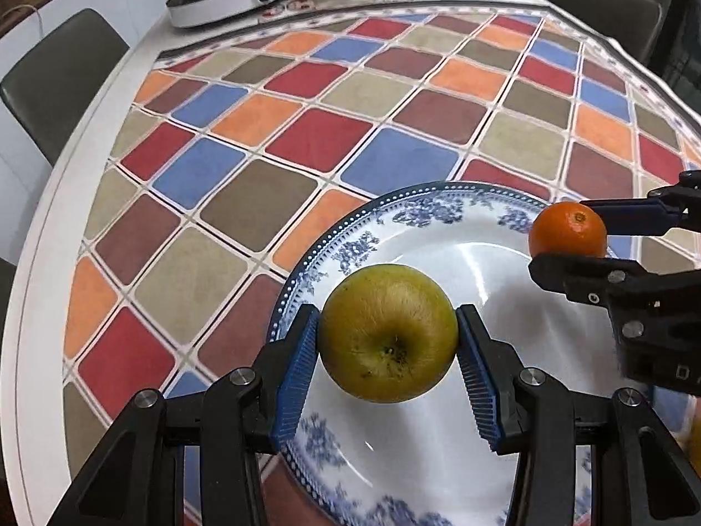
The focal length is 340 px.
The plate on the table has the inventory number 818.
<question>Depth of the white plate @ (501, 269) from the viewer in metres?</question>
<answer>Around 0.191 meters</answer>
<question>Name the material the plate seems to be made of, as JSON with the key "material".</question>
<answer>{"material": "ceramic"}</answer>
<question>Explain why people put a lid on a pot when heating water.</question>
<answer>A lid traps heat and steam, so the water boils faster.</answer>
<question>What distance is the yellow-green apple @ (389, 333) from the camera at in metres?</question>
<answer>Around 0.094 meters</answer>
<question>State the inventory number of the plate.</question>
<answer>818</answer>
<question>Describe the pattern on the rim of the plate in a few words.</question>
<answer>blue floral pattern</answer>
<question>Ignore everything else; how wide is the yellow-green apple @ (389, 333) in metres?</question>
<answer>Around 0.044 meters</answer>
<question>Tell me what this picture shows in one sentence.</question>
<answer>Two black grippers hold an apple and a small orange fruit over a plate on a table with a colorful checkered top.</answer>
